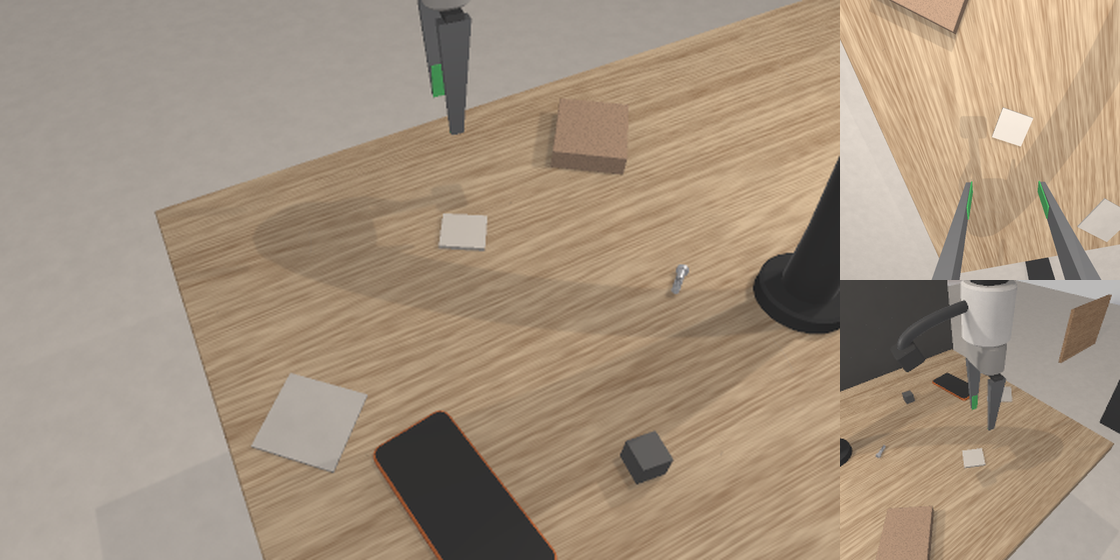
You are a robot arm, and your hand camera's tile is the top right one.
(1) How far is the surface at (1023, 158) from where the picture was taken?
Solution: 13.3 inches
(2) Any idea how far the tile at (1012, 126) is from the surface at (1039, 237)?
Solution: 9.6 inches
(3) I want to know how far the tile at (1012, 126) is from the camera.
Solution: 12.3 inches
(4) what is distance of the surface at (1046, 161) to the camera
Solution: 13.3 inches
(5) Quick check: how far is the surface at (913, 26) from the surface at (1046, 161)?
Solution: 11.1 inches
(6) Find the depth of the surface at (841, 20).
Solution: 10.8 inches
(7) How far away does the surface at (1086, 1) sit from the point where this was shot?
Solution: 9.9 inches
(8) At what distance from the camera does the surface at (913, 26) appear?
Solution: 10.7 inches
